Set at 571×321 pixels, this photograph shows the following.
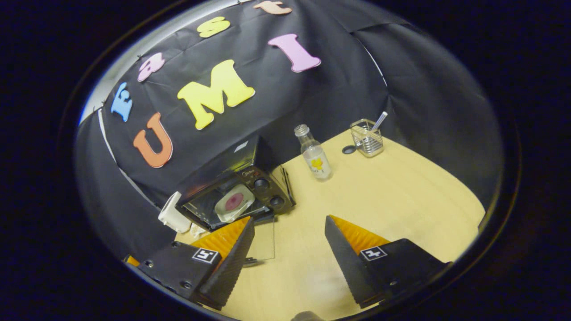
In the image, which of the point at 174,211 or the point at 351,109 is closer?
the point at 174,211

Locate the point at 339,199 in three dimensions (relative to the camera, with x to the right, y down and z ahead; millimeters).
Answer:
(138, 103, 342)

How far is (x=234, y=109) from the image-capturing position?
61.4 centimetres

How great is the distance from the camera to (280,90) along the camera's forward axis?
1.959 ft

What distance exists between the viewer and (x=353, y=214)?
0.282 m

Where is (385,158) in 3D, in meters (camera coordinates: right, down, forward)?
(0.310, -0.021, 0.366)

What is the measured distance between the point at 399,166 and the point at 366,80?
62.7 centimetres

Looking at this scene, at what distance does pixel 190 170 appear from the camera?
0.699 metres

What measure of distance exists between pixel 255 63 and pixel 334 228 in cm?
77.3

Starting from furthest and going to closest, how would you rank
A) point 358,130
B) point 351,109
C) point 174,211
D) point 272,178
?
point 351,109, point 174,211, point 358,130, point 272,178

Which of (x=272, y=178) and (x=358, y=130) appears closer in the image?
(x=272, y=178)

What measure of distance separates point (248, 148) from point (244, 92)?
0.398 metres

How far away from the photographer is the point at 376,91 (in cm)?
61.0

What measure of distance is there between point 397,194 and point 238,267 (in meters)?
0.345

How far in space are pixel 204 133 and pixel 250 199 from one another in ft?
1.651

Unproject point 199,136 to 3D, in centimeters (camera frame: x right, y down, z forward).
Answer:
(-45.1, -16.2, 63.3)

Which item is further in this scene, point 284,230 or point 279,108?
point 279,108

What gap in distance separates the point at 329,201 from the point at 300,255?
0.575 ft

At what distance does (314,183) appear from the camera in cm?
44.1

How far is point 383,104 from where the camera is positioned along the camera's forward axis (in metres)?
0.650

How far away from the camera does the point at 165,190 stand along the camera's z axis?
712mm

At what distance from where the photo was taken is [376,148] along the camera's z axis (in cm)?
38.1

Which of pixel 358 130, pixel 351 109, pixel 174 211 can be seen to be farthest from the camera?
pixel 351 109
